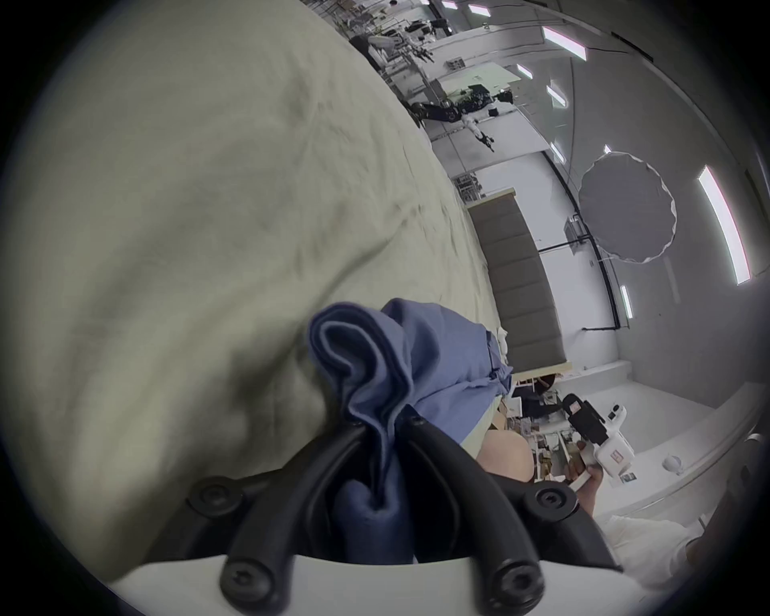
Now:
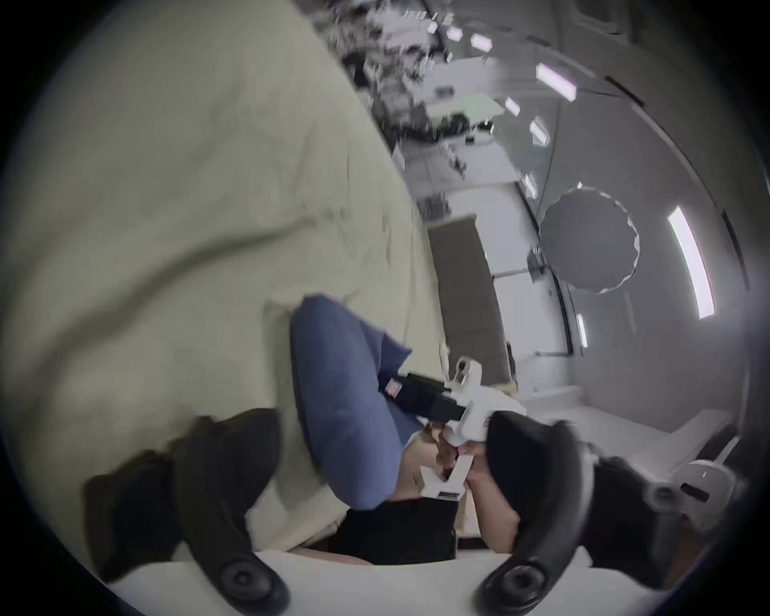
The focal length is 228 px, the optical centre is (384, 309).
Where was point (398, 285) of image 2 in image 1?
[464, 273]
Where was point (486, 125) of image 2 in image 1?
[505, 95]
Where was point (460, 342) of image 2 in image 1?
[515, 324]
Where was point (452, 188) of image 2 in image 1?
[482, 165]
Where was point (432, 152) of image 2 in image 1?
[457, 129]
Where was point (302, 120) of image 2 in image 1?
[363, 115]
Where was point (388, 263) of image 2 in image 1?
[455, 252]
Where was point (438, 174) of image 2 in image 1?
[466, 151]
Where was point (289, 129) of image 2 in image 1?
[358, 125]
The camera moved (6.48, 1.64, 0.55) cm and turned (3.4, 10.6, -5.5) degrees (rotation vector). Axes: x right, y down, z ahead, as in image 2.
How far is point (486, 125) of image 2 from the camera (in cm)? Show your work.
Match in image 1: (505, 95)
Lens distortion: too large to triangulate
Depth by eye ≈ 194.7 cm
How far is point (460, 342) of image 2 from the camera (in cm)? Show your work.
Match in image 1: (515, 324)
Lens distortion: too large to triangulate
Depth by eye ≈ 126.4 cm
